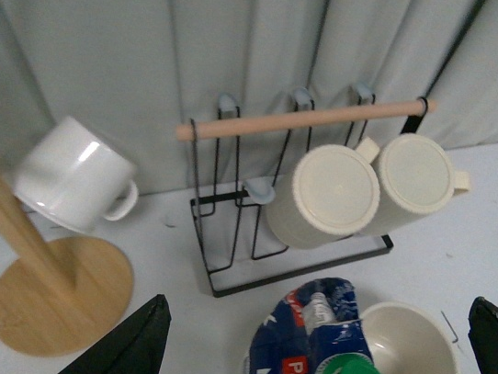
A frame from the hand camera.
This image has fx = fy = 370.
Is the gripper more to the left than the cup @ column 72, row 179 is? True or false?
false
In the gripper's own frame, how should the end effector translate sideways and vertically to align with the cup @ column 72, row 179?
0.159 meters left; 0.036 meters down
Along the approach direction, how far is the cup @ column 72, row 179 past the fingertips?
0.168 meters
